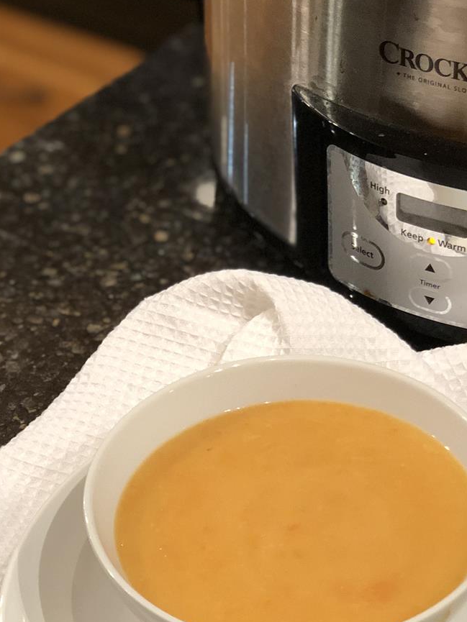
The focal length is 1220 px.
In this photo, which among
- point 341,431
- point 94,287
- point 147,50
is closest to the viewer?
point 341,431

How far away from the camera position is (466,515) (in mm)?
507

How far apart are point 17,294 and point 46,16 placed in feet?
2.74

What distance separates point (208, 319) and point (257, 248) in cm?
18

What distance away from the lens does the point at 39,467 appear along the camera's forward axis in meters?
0.63

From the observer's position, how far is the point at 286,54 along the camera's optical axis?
70 centimetres

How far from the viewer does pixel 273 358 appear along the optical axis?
57cm

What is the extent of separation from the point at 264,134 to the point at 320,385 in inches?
9.4

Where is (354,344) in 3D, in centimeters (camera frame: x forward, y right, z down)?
(67, 7, 2)

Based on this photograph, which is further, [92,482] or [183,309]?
[183,309]

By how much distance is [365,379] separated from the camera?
22.0 inches

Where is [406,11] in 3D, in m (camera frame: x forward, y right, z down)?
(0.61, 0.09, -0.15)

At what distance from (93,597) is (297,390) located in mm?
132

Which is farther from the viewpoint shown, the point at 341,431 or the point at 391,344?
the point at 391,344

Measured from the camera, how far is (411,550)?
0.49 metres

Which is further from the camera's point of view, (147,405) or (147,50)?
(147,50)

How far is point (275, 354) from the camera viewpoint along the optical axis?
67 cm

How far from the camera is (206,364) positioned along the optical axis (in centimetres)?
68

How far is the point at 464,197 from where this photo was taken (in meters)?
0.64

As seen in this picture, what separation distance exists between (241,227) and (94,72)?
29.1 inches

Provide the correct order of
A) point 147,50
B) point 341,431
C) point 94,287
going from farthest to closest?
point 147,50 → point 94,287 → point 341,431

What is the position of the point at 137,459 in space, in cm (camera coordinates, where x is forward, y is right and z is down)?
(54, -4, 7)

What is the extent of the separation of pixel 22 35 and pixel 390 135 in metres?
1.03
